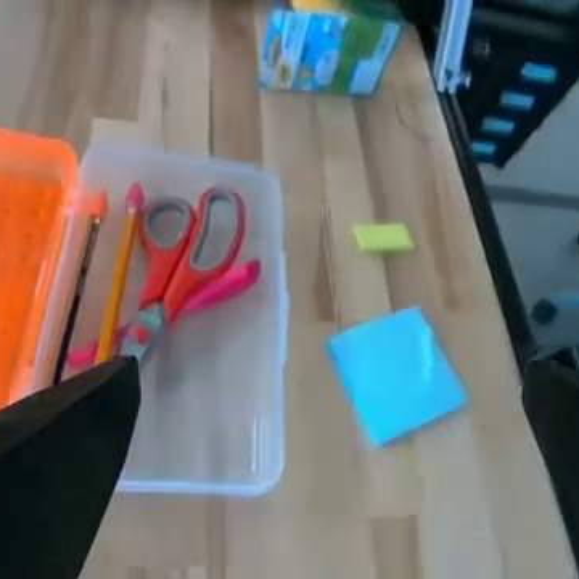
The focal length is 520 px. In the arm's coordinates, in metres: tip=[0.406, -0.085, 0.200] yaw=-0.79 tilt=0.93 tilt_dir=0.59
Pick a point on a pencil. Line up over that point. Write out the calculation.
Pencil: at (134, 200)
Where the gripper would land: (222, 530)
Offset right in the picture ≈ -0.079 m
Offset up in the picture ≈ 0.202 m
Picture right, in the arm's axes = (cos(yaw), sin(yaw)) = (cos(-0.79), sin(-0.79)) = (0.704, -0.710)
Picture up, in the arm's axes = (-sin(yaw), cos(yaw)) = (0.710, 0.704)
Move = offset right × picture right + offset up × picture up = -0.079 × (0.704, -0.710) + 0.202 × (0.710, 0.704) = (0.088, 0.198) m
Goal = tip + move = (0.406, -0.085) + (0.088, 0.198) = (0.494, 0.113) m
Distance to move = √(0.088² + 0.198²) = 0.217 m
Lined up to begin with (within 0.02 m)? 0.217 ≥ 0.02, so no
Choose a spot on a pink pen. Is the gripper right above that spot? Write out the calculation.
Pink pen: at (240, 275)
Where the gripper would land: (222, 530)
Offset right in the picture ≈ -0.002 m
Offset up in the picture ≈ 0.151 m
Picture right, in the arm's axes = (cos(yaw), sin(yaw)) = (cos(-0.79), sin(-0.79)) = (0.704, -0.710)
Picture up, in the arm's axes = (-sin(yaw), cos(yaw)) = (0.710, 0.704)
Move = offset right × picture right + offset up × picture up = -0.002 × (0.704, -0.710) + 0.151 × (0.710, 0.704) = (0.106, 0.108) m
Goal = tip + move = (0.406, -0.085) + (0.106, 0.108) = (0.512, 0.023) m
Distance to move = √(0.106² + 0.108²) = 0.151 m
Lined up (within 0.02 m)? 0.151 ≥ 0.02, so no
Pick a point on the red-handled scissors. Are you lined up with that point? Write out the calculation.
Red-handled scissors: at (190, 235)
Where the gripper would land: (222, 530)
Offset right in the picture ≈ -0.038 m
Offset up in the picture ≈ 0.173 m
Picture right, in the arm's axes = (cos(yaw), sin(yaw)) = (cos(-0.79), sin(-0.79)) = (0.704, -0.710)
Picture up, in the arm's axes = (-sin(yaw), cos(yaw)) = (0.710, 0.704)
Move = offset right × picture right + offset up × picture up = -0.038 × (0.704, -0.710) + 0.173 × (0.710, 0.704) = (0.096, 0.149) m
Goal = tip + move = (0.406, -0.085) + (0.096, 0.149) = (0.502, 0.064) m
Distance to move = √(0.096² + 0.149²) = 0.177 m
Lined up (within 0.02 m)? 0.177 ≥ 0.02, so no
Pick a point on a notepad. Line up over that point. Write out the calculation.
Notepad: at (401, 383)
Where the gripper would land: (222, 530)
Offset right in the picture ≈ 0.112 m
Offset up in the picture ≈ 0.093 m
Picture right, in the arm's axes = (cos(yaw), sin(yaw)) = (cos(-0.79), sin(-0.79)) = (0.704, -0.710)
Picture up, in the arm's axes = (-sin(yaw), cos(yaw)) = (0.710, 0.704)
Move = offset right × picture right + offset up × picture up = 0.112 × (0.704, -0.710) + 0.093 × (0.710, 0.704) = (0.145, -0.014) m
Goal = tip + move = (0.406, -0.085) + (0.145, -0.014) = (0.551, -0.099) m
Distance to move = √(0.145² + (-0.014)²) = 0.146 m
Lined up to begin with (within 0.02 m)? 0.146 ≥ 0.02, so no
